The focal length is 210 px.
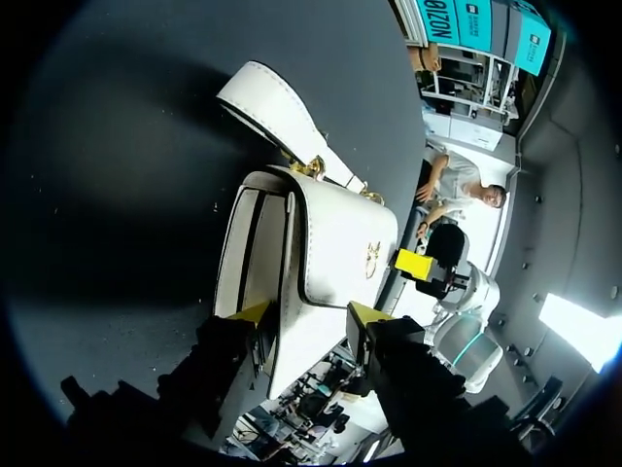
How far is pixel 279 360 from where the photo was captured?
89mm

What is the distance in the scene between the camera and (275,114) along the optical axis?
0.069 m

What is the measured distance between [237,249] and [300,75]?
120 mm

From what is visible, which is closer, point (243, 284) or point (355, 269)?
point (243, 284)

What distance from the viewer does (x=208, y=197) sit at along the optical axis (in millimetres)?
95

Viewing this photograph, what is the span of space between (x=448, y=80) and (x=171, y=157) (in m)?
3.696

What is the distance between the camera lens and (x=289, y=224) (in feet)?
0.311

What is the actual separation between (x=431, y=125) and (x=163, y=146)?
4.655 meters

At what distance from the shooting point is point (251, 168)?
0.111 meters

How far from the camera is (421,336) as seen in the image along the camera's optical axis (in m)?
0.067

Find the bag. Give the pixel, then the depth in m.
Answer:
(339, 244), 0.119 m

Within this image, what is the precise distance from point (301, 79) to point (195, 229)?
0.382ft

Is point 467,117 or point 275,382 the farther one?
point 467,117

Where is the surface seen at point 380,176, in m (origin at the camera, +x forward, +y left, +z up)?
(0.295, -0.107, 0.084)

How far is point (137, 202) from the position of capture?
0.064 m

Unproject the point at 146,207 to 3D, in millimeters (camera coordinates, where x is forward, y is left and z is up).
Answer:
(68, 72, 10)

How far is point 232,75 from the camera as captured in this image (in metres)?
0.077

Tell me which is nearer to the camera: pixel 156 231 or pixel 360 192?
pixel 156 231

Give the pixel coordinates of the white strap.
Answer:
[282, 106]
